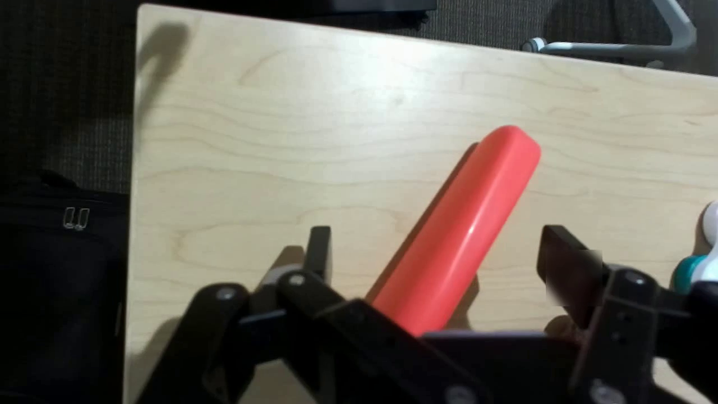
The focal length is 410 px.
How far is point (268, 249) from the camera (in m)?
0.180
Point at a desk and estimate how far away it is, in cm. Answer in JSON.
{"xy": [253, 139], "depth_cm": 17.9}
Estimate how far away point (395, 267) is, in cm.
19.4
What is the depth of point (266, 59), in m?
0.181
